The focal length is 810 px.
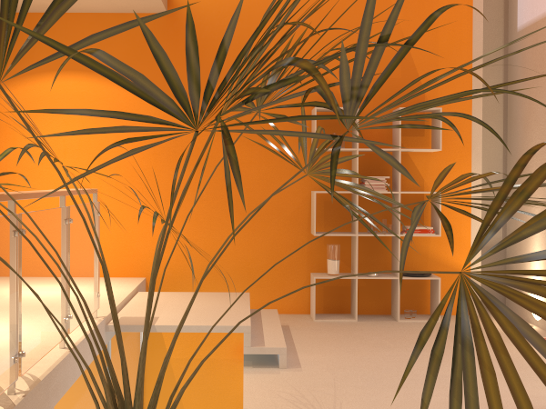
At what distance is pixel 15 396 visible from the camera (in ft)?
11.6

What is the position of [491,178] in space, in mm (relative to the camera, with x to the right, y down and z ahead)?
(2273, -272, 8494)

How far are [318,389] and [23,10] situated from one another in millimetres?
3628

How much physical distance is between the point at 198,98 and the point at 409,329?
572cm

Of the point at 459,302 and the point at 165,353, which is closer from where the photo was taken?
the point at 459,302

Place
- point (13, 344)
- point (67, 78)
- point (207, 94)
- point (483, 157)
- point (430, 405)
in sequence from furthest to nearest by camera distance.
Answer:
point (483, 157)
point (67, 78)
point (430, 405)
point (13, 344)
point (207, 94)

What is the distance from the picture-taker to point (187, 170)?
7886 mm

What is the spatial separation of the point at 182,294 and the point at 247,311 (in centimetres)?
103

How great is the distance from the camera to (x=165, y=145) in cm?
787

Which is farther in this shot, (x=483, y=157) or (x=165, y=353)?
(x=483, y=157)

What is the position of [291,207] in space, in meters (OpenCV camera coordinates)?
(0.18, 0.03, 7.93)

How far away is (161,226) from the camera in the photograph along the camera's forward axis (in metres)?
7.89

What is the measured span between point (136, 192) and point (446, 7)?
6.32 metres

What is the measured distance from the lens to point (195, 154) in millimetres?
7882

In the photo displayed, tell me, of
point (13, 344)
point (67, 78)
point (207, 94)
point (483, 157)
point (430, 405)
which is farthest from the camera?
point (483, 157)

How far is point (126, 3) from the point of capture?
739 cm

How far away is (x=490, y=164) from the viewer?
8.49 meters

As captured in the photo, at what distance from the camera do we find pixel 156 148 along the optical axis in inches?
310

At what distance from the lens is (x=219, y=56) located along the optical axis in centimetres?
166

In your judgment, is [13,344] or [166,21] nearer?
[13,344]

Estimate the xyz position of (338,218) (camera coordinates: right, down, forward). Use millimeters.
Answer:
(635, 137, 7950)

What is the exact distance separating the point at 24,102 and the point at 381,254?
382 centimetres

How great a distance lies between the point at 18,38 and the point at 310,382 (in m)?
4.63
